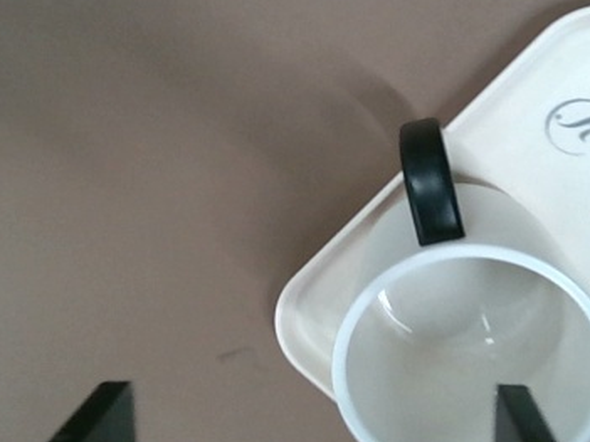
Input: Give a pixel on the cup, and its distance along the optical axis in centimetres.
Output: (473, 378), 29.0 cm
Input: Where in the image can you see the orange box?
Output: No orange box in view, so I can't say.
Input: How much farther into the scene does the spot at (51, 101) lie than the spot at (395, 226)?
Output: Roughly 4.6 cm farther from the camera.
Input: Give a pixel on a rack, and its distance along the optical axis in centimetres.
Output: I can't answer that: there isn't a rack in the photo.
